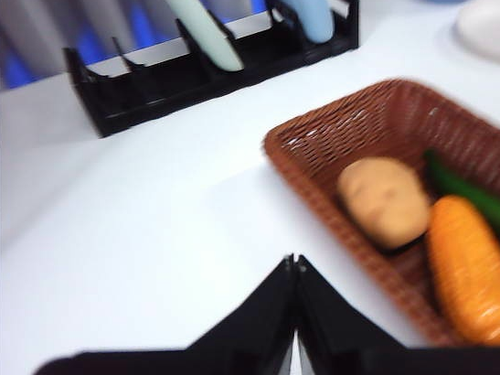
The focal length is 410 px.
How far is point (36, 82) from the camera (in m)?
0.677
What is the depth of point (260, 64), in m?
0.600
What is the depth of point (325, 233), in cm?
40.2
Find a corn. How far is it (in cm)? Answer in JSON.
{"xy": [480, 294], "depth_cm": 27.6}
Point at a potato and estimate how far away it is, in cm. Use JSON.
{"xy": [384, 198], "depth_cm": 33.2}
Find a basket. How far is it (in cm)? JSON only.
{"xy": [396, 118], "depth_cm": 46.2}
